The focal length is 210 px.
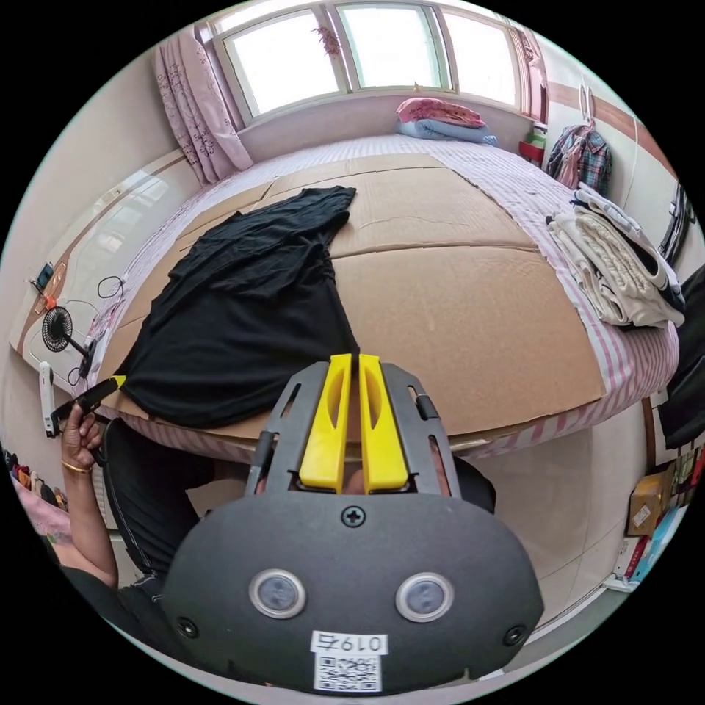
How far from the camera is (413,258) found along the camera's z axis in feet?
1.124

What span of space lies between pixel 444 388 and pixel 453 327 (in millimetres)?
91

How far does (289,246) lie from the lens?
416 mm

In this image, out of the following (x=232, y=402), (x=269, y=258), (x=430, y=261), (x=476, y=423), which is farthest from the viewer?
(x=269, y=258)

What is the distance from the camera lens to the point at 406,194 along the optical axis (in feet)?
1.598

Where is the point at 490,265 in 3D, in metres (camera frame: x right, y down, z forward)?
(0.254, -0.171, 0.304)

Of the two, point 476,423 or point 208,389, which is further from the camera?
point 208,389

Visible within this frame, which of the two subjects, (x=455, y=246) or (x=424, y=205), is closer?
(x=455, y=246)

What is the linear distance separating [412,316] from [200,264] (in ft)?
2.052

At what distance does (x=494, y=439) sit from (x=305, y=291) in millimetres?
354

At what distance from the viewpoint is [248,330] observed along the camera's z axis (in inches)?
13.33

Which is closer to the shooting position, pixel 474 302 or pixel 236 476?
pixel 474 302

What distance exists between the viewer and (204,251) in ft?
1.867

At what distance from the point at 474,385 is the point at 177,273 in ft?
2.760

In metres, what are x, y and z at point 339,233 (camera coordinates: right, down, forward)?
(-0.024, -0.289, 0.427)

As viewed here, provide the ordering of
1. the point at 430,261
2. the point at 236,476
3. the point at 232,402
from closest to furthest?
the point at 232,402, the point at 430,261, the point at 236,476

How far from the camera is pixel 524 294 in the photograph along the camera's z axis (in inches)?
10.46

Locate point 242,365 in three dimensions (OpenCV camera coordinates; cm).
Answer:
(-17.1, 0.9, 30.5)

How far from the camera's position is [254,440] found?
9.82 inches

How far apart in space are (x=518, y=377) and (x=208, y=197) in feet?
7.448

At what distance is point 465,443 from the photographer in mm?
207

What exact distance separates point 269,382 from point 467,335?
284 mm

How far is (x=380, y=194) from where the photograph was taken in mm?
508
